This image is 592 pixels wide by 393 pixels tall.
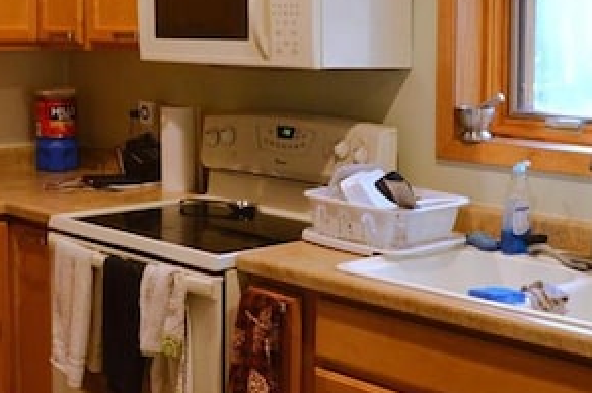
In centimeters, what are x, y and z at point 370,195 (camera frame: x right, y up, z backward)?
(18, 0, -290)

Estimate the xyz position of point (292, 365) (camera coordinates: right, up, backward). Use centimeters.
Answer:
(-1, -40, -280)

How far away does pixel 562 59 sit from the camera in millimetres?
3105

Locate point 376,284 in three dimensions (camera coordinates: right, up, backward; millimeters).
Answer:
(175, -192, -2587)

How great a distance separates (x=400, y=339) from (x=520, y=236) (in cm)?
51

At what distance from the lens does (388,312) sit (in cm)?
258

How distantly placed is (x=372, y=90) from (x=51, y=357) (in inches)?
47.1

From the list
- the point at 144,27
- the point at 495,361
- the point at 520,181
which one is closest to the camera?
the point at 495,361

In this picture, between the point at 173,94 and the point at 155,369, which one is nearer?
the point at 155,369

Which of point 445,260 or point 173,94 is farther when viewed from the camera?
point 173,94

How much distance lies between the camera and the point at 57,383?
137 inches

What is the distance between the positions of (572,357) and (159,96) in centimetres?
224

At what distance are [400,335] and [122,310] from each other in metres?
0.85

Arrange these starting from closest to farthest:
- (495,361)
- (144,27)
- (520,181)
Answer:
(495,361), (520,181), (144,27)

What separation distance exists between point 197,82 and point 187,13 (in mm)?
625

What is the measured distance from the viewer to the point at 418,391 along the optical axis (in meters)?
2.54

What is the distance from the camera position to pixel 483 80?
3.21m

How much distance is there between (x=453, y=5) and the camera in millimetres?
3121

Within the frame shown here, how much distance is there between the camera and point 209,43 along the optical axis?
3.29 meters

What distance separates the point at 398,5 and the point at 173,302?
1015 millimetres

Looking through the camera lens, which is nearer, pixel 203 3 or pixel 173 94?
pixel 203 3

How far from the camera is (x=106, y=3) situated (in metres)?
3.79

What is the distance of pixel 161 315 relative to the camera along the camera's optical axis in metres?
2.95
